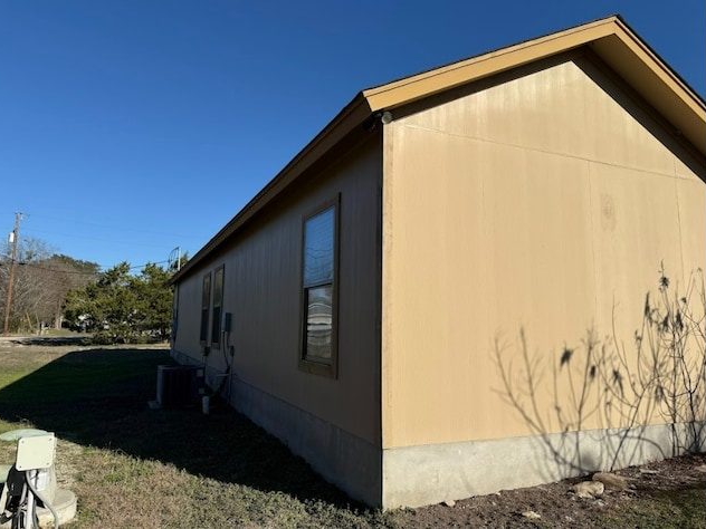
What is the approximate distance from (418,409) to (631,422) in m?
2.41

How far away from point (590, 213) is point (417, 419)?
2.62 meters

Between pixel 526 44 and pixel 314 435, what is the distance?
13.4 feet

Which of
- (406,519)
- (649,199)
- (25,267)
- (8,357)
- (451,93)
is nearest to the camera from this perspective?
(406,519)

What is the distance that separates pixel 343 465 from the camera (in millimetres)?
4148

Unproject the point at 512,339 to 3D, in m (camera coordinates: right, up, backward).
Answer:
(1.33, -0.63, -4.15)

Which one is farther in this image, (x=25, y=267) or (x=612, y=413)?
(x=25, y=267)

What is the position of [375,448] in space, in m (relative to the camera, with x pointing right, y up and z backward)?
(0.17, -1.34, -3.62)

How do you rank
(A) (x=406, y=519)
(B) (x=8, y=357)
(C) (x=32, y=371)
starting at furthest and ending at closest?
(B) (x=8, y=357) > (C) (x=32, y=371) > (A) (x=406, y=519)

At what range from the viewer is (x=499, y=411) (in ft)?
13.2

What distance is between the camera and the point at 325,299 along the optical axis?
494 centimetres

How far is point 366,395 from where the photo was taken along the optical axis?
3.83 metres

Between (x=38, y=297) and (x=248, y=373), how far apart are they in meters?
43.8

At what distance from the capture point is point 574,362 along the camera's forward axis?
442 centimetres

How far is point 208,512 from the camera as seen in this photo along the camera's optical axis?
3697mm

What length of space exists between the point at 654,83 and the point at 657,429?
3.42 meters

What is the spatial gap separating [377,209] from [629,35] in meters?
3.07

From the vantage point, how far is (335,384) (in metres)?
4.44

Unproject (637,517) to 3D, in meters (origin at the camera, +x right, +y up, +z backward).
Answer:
(1.99, -1.77, -3.46)

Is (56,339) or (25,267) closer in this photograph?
(56,339)

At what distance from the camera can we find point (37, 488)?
11.0 feet

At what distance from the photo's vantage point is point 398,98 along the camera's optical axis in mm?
3723

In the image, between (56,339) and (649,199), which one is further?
(56,339)
